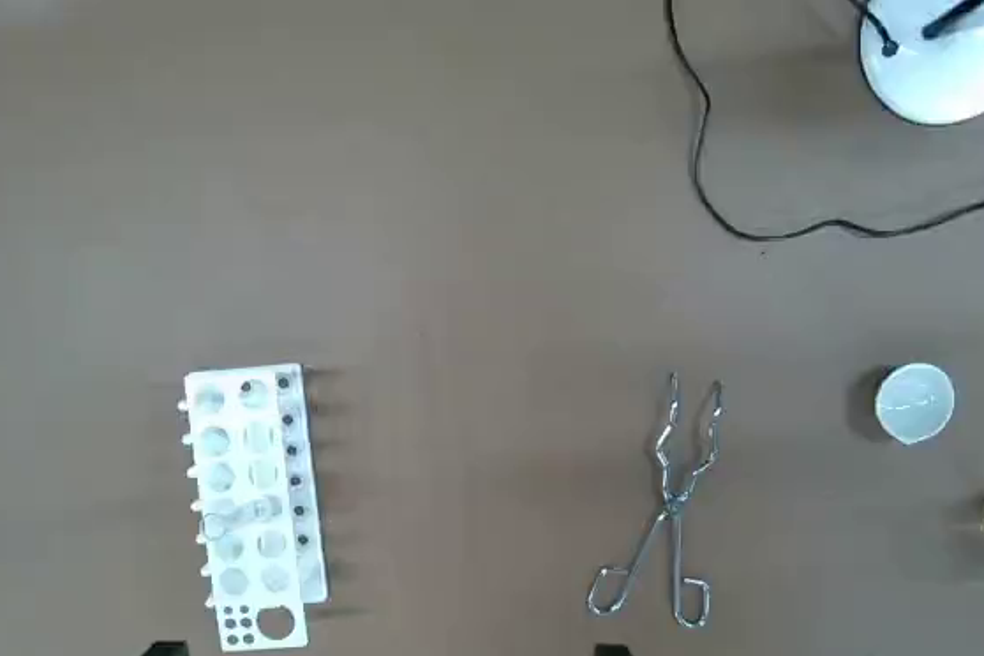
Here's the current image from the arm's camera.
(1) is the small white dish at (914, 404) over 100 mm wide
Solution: no
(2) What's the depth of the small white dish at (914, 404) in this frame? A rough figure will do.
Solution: 578 mm
